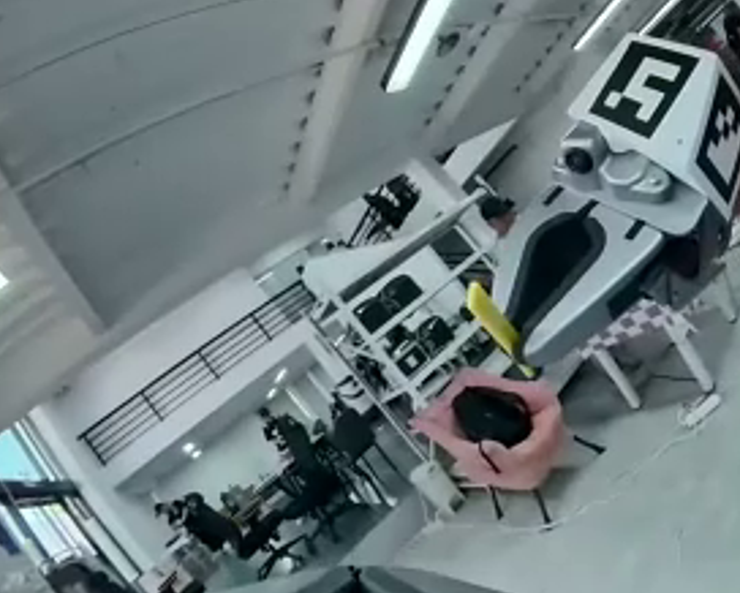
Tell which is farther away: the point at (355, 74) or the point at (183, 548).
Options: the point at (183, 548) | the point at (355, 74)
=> the point at (183, 548)
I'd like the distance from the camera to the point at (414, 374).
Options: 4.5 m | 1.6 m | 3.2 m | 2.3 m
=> 3.2 m
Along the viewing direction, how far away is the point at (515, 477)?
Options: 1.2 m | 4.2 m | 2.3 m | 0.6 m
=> 2.3 m
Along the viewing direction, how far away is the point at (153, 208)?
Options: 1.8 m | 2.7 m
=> 2.7 m
